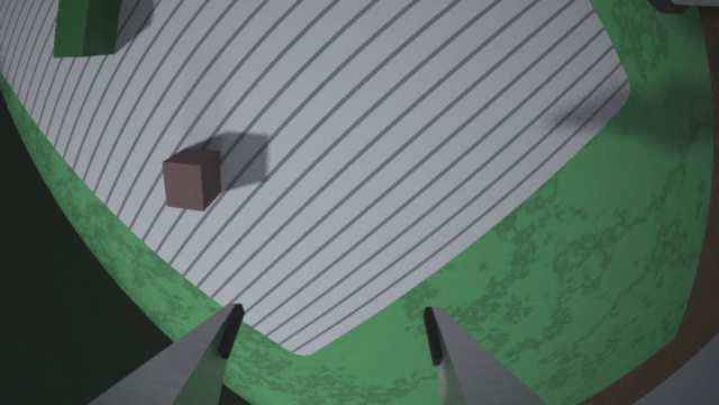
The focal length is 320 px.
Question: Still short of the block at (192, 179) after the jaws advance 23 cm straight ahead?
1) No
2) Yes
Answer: 1)

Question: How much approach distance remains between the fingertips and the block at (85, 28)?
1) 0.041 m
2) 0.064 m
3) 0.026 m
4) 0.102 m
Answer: 4)

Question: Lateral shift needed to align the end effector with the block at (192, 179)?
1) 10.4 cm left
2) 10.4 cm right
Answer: 1)

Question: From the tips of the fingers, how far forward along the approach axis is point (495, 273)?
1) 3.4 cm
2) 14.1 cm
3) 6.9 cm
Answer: 2)

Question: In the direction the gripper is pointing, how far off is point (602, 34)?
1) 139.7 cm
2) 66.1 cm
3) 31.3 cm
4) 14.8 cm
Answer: 4)

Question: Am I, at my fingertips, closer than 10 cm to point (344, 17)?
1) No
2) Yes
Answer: 1)

